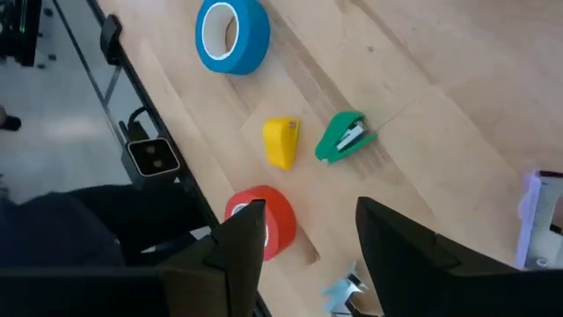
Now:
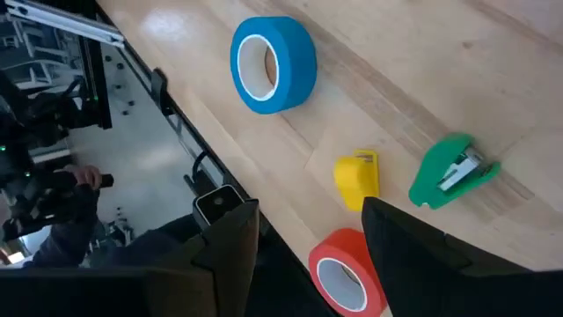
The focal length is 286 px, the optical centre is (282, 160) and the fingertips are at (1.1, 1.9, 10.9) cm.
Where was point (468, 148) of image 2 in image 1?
[359, 120]
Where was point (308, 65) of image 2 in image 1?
[262, 39]
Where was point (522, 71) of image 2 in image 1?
[397, 74]
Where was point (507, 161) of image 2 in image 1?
[381, 135]
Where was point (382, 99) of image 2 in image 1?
[311, 78]
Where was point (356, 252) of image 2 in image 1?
[270, 203]
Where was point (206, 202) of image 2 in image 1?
[138, 149]
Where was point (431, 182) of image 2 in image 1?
[331, 143]
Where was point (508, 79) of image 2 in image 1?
[389, 78]
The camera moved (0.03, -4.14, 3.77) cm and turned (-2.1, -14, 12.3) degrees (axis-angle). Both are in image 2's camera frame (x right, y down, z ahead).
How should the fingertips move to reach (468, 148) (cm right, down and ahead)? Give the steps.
In image 1: (359, 120)
Lens distortion: small
Without the rotation = (359, 120) rotated by (2.1, 14, -12.3) degrees = (428, 79)
Disparity in y = 79 - 148 = -69 px
Pixels from centre = 79 - 160 = -81 px
Depth = (focal length * move down - pixels from centre * move ahead) / disparity = (286 * (-4.14) - (-81) * 3.77) / (-69) = (-1184.04 - (-305.37)) / (-69) = -878.67 / (-69) = 12.7 cm
Right of the camera ≈ 8.4 cm
Down from the camera ≈ -0.6 cm
From the fingertips = (right, down, depth) - fingertips = (8.4, -0.6, 12.7) - (1.1, 1.9, 10.9) = (7.3, -2.5, 1.8) cm
Between the fingers? no
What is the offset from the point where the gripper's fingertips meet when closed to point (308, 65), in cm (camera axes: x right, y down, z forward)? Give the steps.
In image 1: (262, 39)
Lens distortion: small
Without the rotation = (262, 39) rotated by (2.1, 14, -12.3) degrees = (305, 26)
Disparity in y = 26 - 65 = -39 px
Pixels from centre = 26 - 160 = -134 px
Depth = (focal length * move down - pixels from centre * move ahead) / disparity = (286 * (-4.14) - (-134) * 3.77) / (-39) = (-1184.04 - (-505.18)) / (-39) = -678.86 / (-39) = 17.4 cm
Right of the camera = (x - centre x) * depth / focal length = (308 - 282) * 17.4 / 286 = 1.6 cm
Down from the camera = (y - centre y) * depth / focal length = (65 - 160) * 17.4 / 286 = -5.8 cm
From the fingertips = (right, down, depth) - fingertips = (1.6, -5.8, 17.4) - (1.1, 1.9, 10.9) = (0.5, -7.7, 6.5) cm
Between the fingers? no
